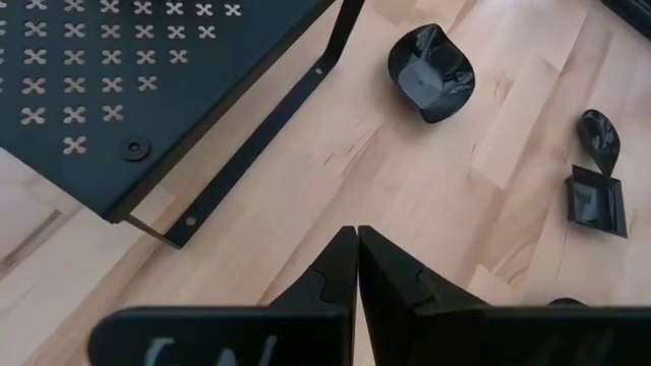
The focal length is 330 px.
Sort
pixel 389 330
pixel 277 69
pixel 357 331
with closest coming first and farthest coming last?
pixel 389 330
pixel 357 331
pixel 277 69

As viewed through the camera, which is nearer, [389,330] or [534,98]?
[389,330]

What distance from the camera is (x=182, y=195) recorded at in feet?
0.787

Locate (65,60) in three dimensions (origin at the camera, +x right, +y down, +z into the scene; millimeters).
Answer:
(-93, -45, 115)

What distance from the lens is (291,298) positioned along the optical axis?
61 mm

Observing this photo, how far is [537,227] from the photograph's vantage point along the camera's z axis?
1.031ft

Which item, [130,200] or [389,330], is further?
[130,200]

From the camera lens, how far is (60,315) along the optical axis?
202mm

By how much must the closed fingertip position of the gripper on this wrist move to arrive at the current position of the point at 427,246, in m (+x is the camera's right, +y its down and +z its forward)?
(0.074, 0.032, 0.169)

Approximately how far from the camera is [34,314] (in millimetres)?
199

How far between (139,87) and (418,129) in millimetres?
247

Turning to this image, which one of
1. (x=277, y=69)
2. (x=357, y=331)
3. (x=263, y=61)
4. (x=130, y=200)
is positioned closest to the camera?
(x=130, y=200)

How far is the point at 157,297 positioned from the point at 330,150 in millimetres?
168

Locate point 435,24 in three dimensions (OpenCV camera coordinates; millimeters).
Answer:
(105, -158, 319)

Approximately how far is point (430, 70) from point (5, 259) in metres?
0.352

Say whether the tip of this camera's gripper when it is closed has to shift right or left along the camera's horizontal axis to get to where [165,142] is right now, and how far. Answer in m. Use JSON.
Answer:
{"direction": "left", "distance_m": 0.067}

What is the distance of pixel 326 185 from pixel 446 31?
230mm

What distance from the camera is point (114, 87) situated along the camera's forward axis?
115mm

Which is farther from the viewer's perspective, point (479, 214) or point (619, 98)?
point (619, 98)

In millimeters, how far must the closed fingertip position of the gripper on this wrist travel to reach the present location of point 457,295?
50

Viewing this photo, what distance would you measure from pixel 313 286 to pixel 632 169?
46.6 centimetres

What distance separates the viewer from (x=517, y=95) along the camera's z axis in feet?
1.172

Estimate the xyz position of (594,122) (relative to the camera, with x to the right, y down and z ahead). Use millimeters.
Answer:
(294, -70, 359)

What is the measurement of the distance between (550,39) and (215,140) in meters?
0.415

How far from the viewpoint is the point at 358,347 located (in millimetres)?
242

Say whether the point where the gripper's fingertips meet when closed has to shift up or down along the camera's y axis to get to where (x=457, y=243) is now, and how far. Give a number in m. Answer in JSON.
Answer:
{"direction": "down", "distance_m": 0.031}

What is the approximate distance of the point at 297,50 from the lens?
30.1 cm
